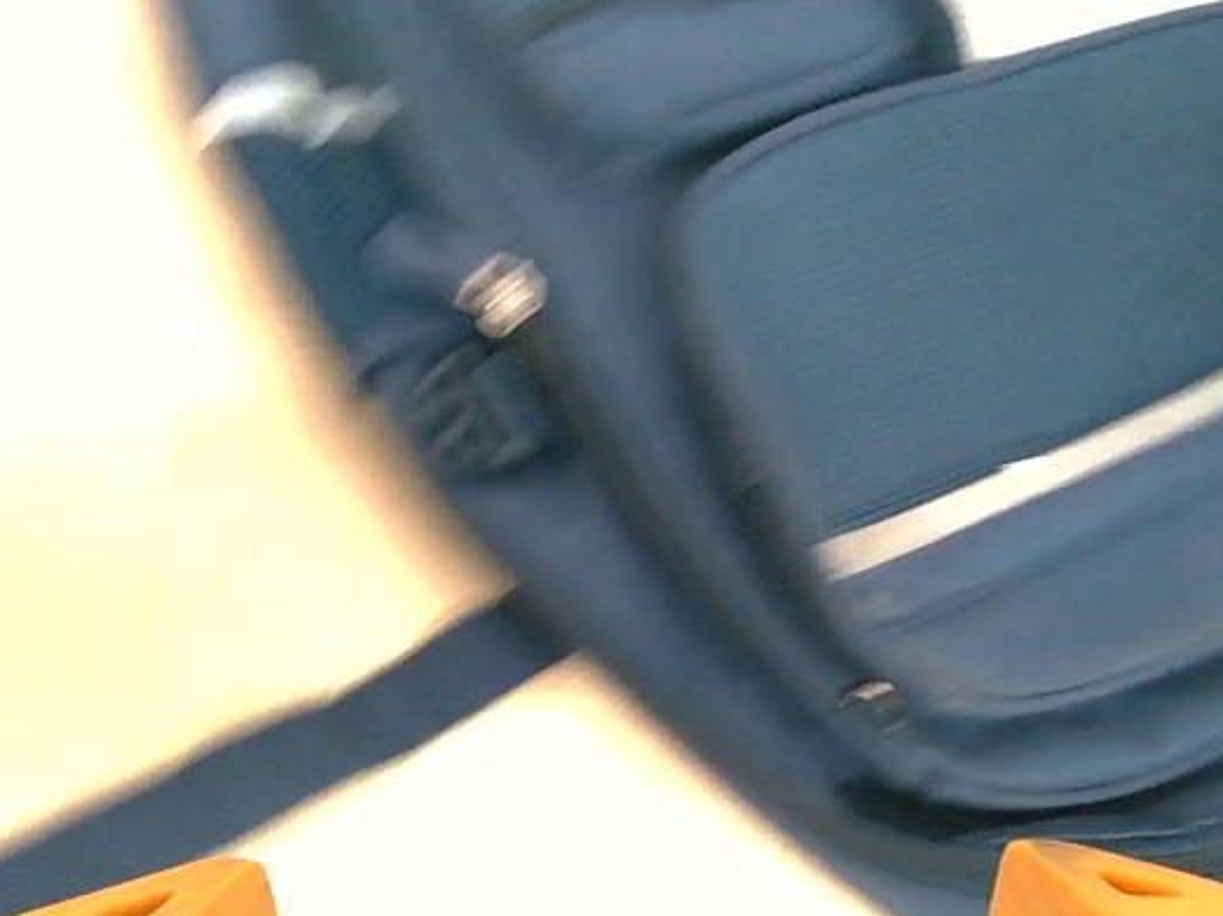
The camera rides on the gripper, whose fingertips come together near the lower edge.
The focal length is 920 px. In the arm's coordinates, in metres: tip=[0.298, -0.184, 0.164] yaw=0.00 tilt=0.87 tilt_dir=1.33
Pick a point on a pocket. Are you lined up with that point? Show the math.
Pocket: pixel (568, 64)
Going straight down, the gripper lands at: (477, 914)
Offset right in the picture: about 0.003 m
Offset up in the picture: about 0.199 m
Picture right, in the arm's axes = (cos(yaw), sin(yaw)) = (cos(0.00), sin(0.00)) = (1.000, 0.000)
Picture up, in the arm's axes = (-sin(yaw), cos(yaw)) = (0.000, 1.000)
Move = offset right * picture right + offset up * picture up = 0.003 * (1.000, 0.000) + 0.199 * (0.000, 1.000) = (0.003, 0.199) m
Goal = tip + move = (0.298, -0.184) + (0.003, 0.199) = (0.301, 0.015) m
Distance to move = sqrt(0.003^2 + 0.199^2) = 0.199 m
Lined up (within 0.02 m)? 0.199 >= 0.02, so no
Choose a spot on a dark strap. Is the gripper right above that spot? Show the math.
Dark strap: pixel (261, 774)
Going straight down, the gripper lands at: (477, 914)
Offset right in the picture: about -0.054 m
Offset up in the picture: about 0.032 m
Picture right, in the arm's axes = (cos(yaw), sin(yaw)) = (cos(0.00), sin(0.00)) = (1.000, 0.000)
Picture up, in the arm's axes = (-sin(yaw), cos(yaw)) = (0.000, 1.000)
Move = offset right * picture right + offset up * picture up = -0.054 * (1.000, 0.000) + 0.032 * (0.000, 1.000) = (-0.054, 0.032) m
Goal = tip + move = (0.298, -0.184) + (-0.054, 0.032) = (0.244, -0.152) m
Distance to move = sqrt((-0.054)^2 + 0.032^2) = 0.063 m
Lined up (within 0.02 m)? 0.063 >= 0.02, so no
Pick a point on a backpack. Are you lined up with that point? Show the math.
Backpack: pixel (900, 397)
Going straight down, the gripper lands at: (477, 914)
Offset right in the picture: about 0.089 m
Offset up in the picture: about 0.119 m
Picture right, in the arm's axes = (cos(yaw), sin(yaw)) = (cos(0.00), sin(0.00)) = (1.000, 0.000)
Picture up, in the arm's axes = (-sin(yaw), cos(yaw)) = (0.000, 1.000)
Move = offset right * picture right + offset up * picture up = 0.089 * (1.000, 0.000) + 0.119 * (0.000, 1.000) = (0.089, 0.119) m
Goal = tip + move = (0.298, -0.184) + (0.089, 0.119) = (0.387, -0.065) m
Distance to move = sqrt(0.089^2 + 0.119^2) = 0.149 m
Lined up (within 0.02 m)? 0.149 >= 0.02, so no
